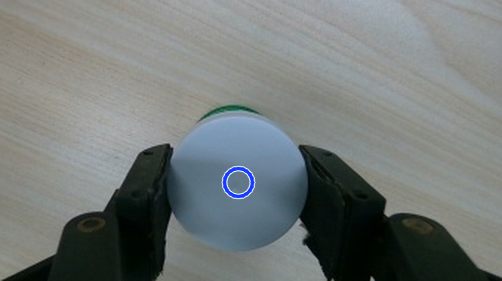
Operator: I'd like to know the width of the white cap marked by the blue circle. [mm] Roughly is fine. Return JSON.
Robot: {"answer_mm": 39}
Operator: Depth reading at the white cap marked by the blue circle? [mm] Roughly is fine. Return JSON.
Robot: {"answer_mm": 88}
